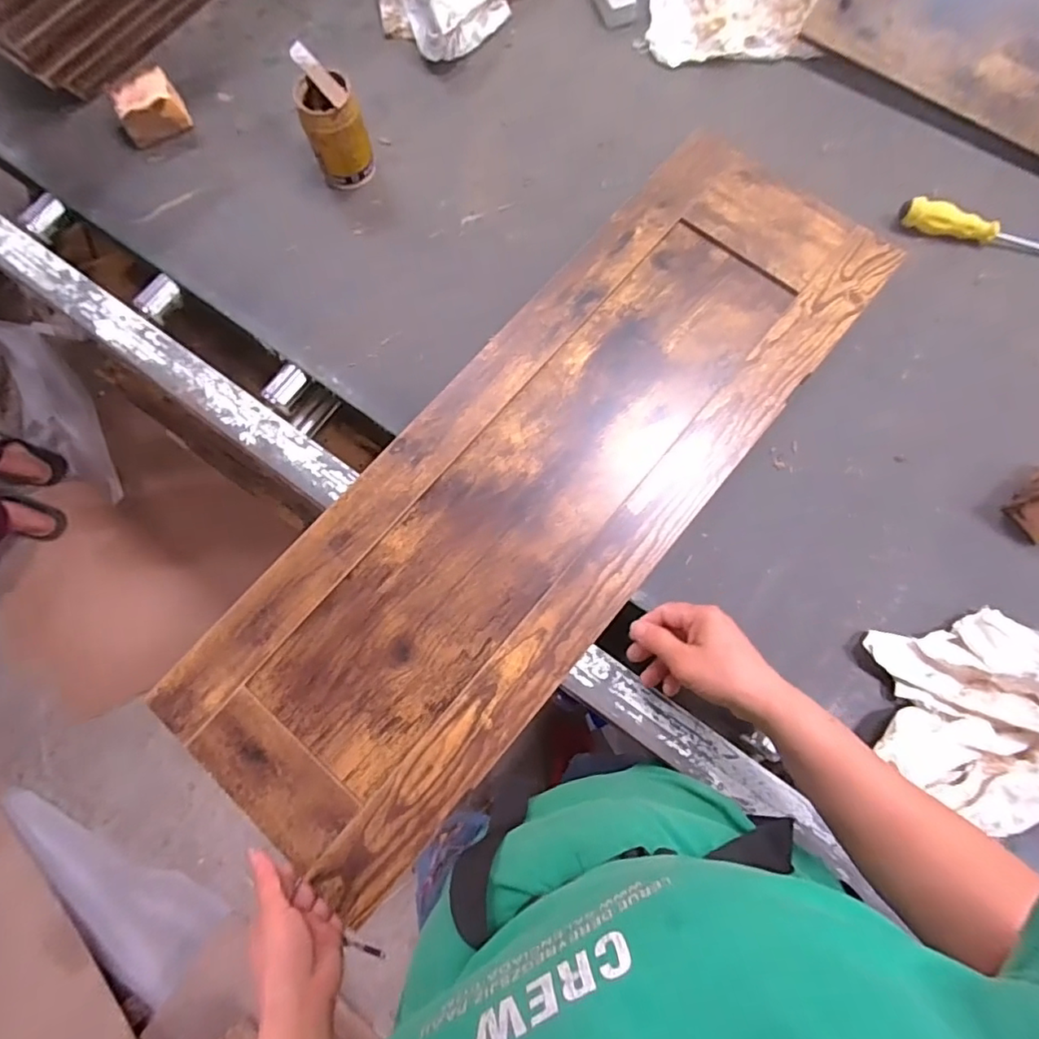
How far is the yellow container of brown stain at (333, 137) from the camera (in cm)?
60.2
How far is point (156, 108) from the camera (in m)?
0.630
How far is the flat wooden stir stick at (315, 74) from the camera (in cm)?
56.7
